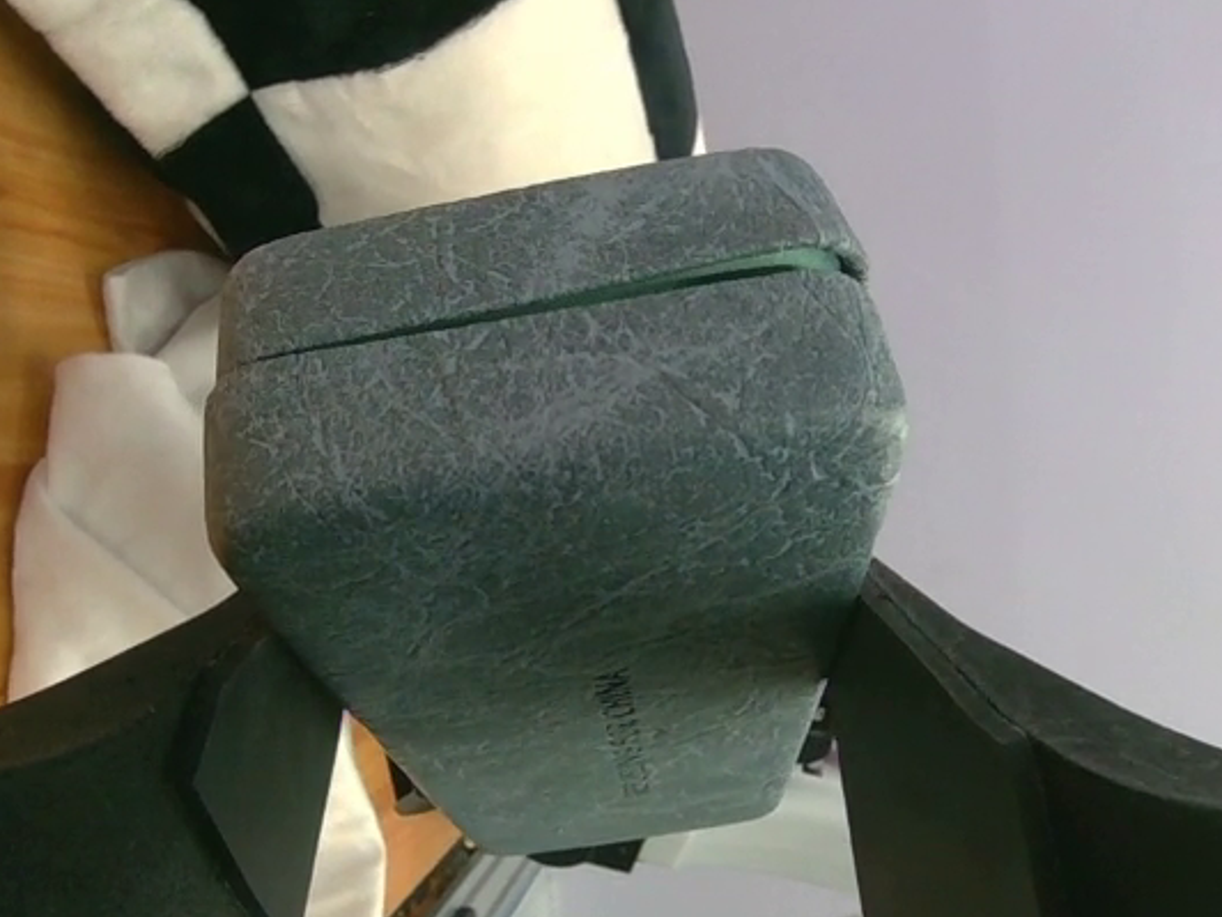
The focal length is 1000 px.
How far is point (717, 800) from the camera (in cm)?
17.6
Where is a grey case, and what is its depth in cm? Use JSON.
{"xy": [557, 426], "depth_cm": 8.4}
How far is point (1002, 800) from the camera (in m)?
0.079
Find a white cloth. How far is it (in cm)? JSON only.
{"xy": [118, 571], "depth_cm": 31.7}
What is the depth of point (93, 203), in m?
0.372
